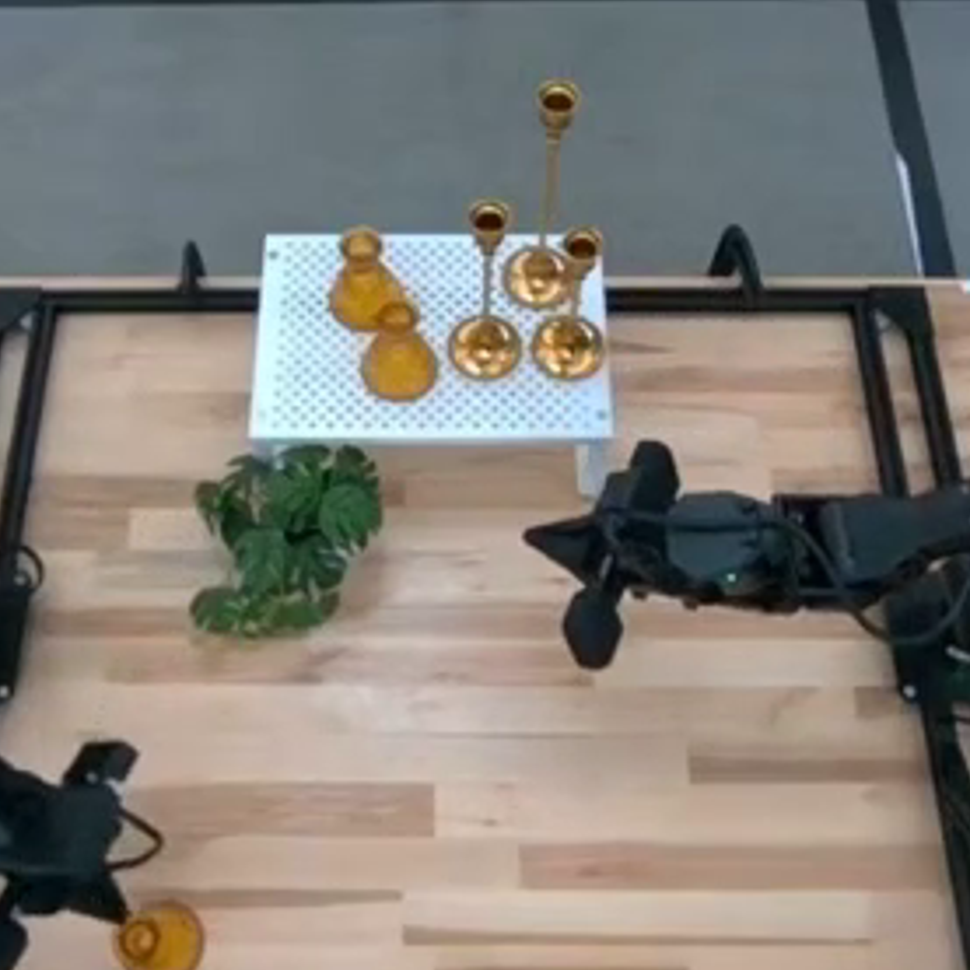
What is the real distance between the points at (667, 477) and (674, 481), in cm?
1.9
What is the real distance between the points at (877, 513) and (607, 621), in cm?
20.3
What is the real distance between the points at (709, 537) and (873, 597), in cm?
13.4
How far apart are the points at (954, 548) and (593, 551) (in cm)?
25.4
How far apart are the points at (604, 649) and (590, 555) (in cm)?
7.5
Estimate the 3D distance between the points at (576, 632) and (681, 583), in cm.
8.8
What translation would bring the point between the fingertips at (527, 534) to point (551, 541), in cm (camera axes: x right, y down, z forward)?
1.7, 0.4, -2.6
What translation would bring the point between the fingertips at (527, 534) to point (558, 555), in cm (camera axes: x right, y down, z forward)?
2.4, 1.5, -2.0
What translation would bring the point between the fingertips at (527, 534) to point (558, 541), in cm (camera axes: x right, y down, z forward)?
2.3, 0.3, -3.0
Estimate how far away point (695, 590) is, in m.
0.826
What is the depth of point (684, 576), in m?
0.824
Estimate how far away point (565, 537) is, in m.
0.888
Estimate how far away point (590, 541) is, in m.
0.857
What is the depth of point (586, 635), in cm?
80.9
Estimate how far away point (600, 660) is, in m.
0.831
